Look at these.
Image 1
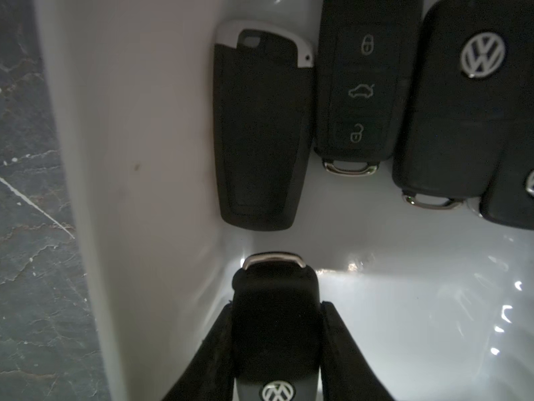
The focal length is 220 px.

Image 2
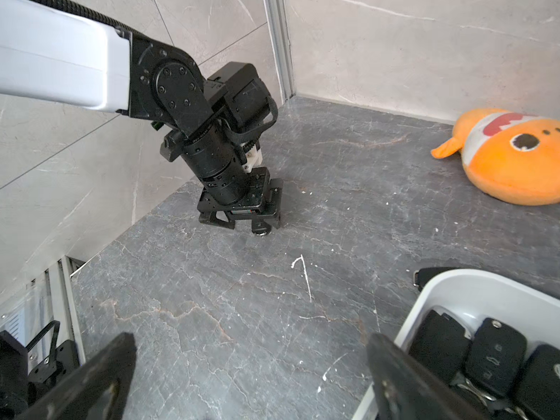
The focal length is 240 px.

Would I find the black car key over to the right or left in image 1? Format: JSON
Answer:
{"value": "right"}
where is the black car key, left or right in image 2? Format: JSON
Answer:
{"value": "right"}
